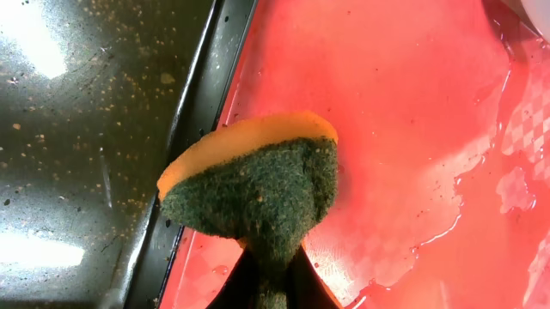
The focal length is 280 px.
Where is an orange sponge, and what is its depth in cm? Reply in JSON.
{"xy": [258, 189], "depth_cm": 7.5}
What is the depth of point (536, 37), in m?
0.195
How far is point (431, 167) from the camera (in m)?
0.190
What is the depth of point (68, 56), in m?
0.103
